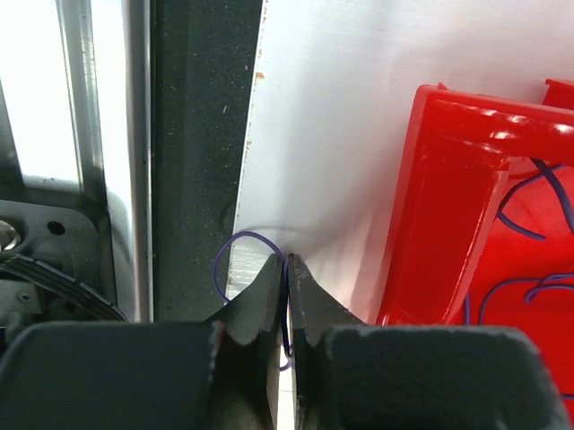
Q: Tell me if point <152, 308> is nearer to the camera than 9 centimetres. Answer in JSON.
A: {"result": false}
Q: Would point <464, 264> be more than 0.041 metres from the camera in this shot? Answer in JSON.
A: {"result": true}
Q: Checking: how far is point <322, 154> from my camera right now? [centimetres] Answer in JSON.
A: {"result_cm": 12.8}
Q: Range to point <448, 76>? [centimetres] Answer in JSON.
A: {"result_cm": 11.5}
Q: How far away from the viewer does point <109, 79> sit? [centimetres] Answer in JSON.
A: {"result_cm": 11.5}
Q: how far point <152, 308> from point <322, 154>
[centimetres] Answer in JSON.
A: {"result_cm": 11.5}
